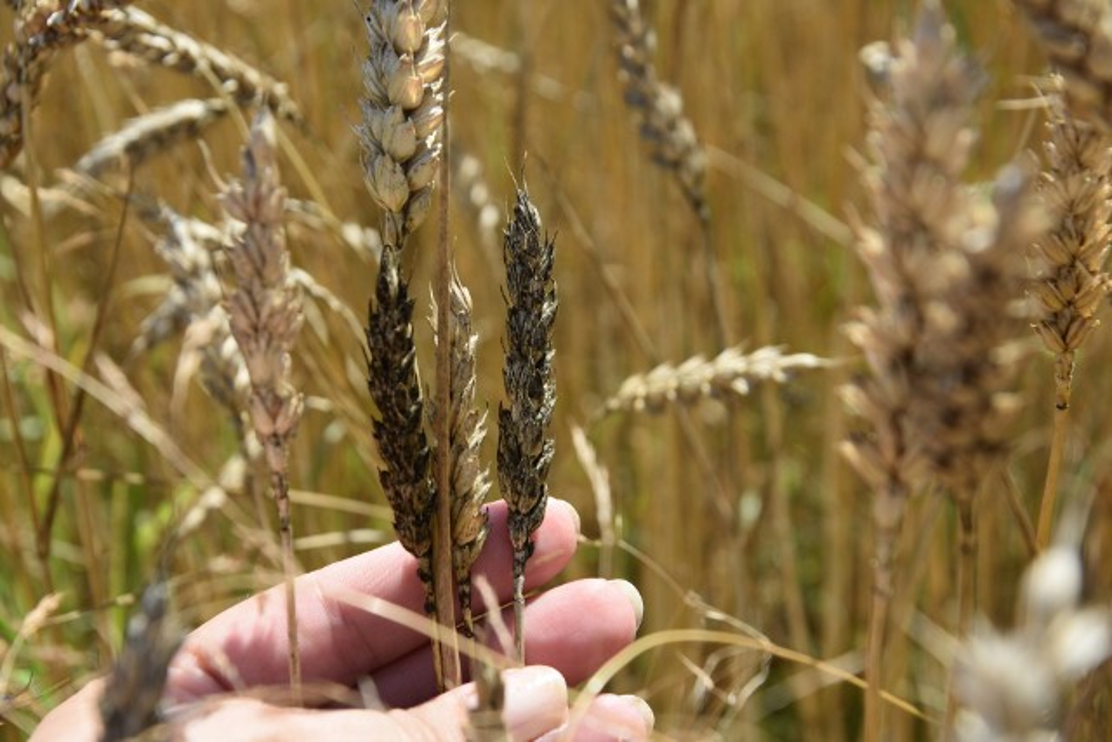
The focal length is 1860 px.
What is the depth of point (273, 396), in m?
0.353
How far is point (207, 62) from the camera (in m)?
0.486
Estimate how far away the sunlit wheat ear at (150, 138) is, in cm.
53.6
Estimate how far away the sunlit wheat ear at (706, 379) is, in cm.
50.0
